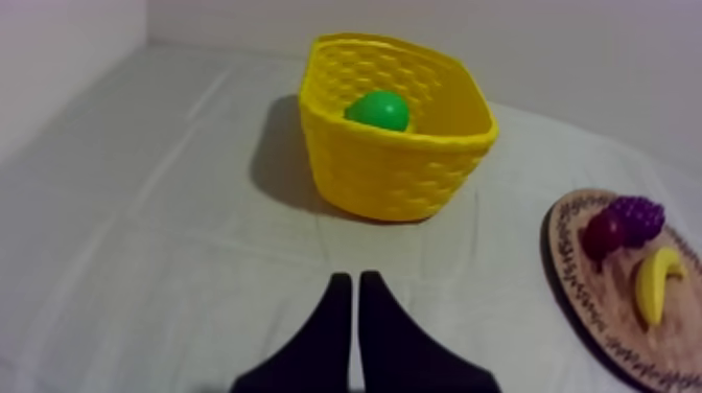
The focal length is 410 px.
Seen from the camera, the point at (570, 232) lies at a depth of 43.0 cm.
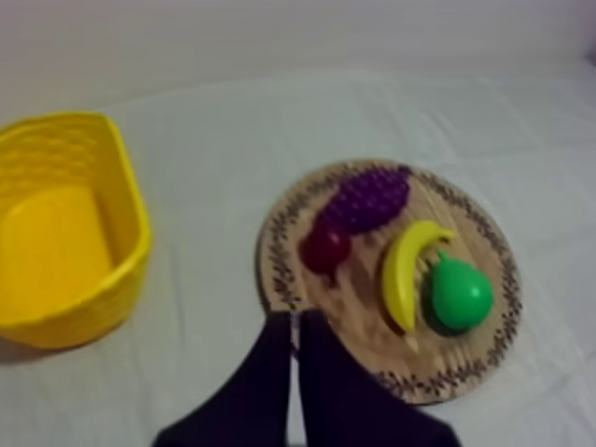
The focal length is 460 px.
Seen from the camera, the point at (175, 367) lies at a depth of 41.8 cm.
